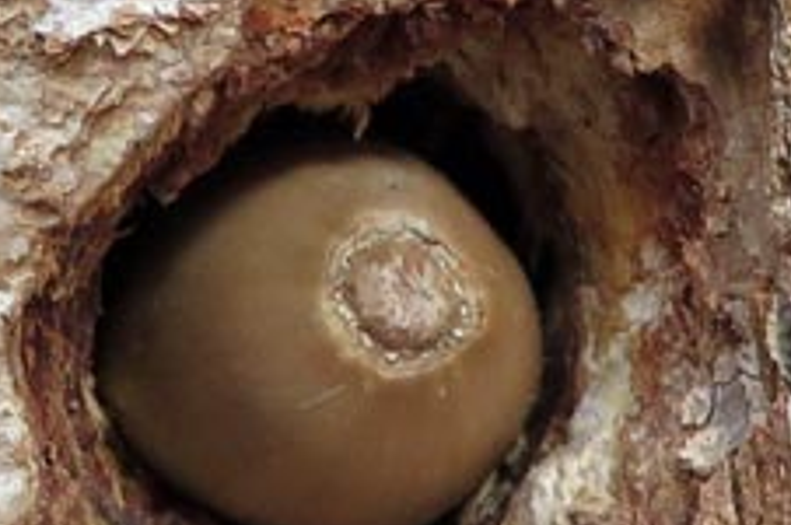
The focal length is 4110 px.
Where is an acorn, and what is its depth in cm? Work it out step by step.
Location: (323, 344)
Opposite edges: (99, 337), (540, 355)
Size in pixels = sqrt((540 - 99)**2 + (355 - 337)**2) = 441 px
True size ~ 1.6 cm
Distance = focal length * true size / size in pixels = 4110 * 1.6 / 441 = 14.9 cm
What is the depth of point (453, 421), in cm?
15.0
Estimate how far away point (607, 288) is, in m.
0.152
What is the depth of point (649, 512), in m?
0.147
